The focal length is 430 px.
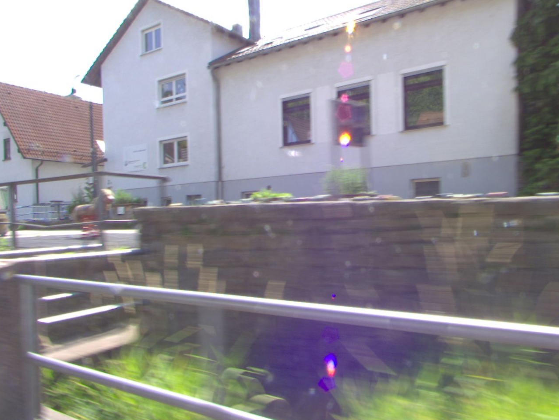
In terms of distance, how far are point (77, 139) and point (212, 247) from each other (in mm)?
29641

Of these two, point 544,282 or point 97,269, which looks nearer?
point 544,282

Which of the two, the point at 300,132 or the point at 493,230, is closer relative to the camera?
the point at 493,230

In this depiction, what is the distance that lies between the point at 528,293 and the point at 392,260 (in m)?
1.24

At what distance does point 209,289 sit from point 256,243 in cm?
65

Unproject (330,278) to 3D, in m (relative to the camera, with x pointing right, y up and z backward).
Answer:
(0.49, -0.63, -4.06)

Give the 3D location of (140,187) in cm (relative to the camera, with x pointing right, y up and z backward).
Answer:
(-667, 103, -2212)

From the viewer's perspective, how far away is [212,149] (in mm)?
18980

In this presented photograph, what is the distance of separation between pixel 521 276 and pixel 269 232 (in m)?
2.35

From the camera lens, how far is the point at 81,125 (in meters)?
32.3

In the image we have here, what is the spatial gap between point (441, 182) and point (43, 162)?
2405 centimetres

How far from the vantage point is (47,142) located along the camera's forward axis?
28.8 metres

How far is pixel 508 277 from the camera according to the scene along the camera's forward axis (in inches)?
143

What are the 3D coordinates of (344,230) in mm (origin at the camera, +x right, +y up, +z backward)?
(624, -193, -4062)

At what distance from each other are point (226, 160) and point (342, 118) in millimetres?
14205

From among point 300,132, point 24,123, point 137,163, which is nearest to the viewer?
point 137,163

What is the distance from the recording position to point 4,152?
30342 millimetres

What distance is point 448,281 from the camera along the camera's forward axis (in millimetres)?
3656

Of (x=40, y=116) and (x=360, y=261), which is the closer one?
(x=360, y=261)

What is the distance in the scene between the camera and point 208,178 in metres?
19.1

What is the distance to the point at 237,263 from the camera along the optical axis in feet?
14.2

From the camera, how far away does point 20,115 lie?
2936 centimetres

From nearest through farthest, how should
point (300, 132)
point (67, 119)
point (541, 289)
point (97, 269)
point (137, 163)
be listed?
point (541, 289)
point (97, 269)
point (137, 163)
point (300, 132)
point (67, 119)
